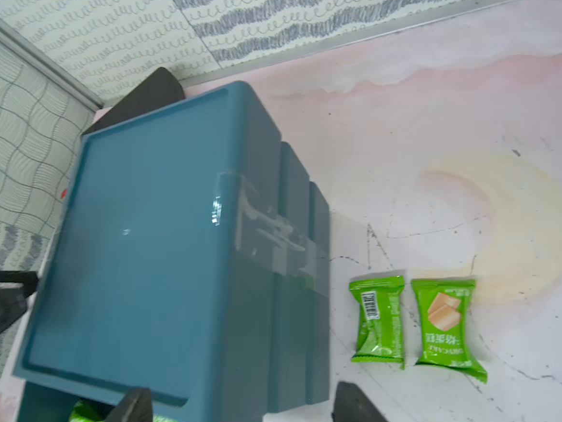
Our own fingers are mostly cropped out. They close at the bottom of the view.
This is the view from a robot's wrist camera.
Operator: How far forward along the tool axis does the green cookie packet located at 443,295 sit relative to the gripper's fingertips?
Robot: 18.1 cm
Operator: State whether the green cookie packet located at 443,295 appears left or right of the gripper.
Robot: right
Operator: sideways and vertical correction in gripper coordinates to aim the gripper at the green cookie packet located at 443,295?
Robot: right: 19.1 cm, down: 10.7 cm
